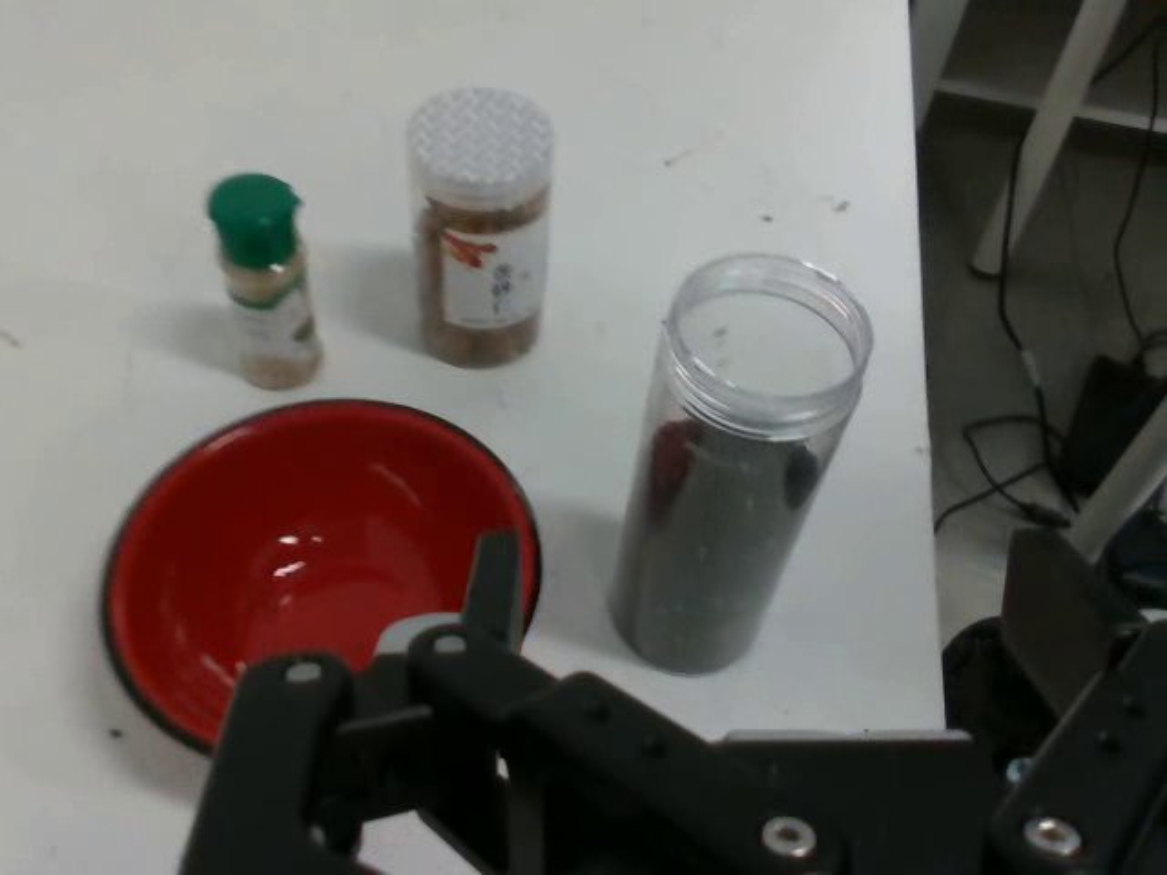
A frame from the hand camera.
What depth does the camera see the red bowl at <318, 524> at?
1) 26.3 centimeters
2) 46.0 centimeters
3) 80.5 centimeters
2) 46.0 centimeters
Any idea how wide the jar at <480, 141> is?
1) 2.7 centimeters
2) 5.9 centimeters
2) 5.9 centimeters
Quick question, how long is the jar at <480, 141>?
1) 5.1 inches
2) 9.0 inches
1) 5.1 inches
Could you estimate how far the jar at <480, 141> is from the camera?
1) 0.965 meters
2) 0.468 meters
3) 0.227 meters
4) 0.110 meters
2) 0.468 meters
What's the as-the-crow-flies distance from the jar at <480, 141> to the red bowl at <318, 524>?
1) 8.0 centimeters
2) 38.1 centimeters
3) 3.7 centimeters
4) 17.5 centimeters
4) 17.5 centimeters
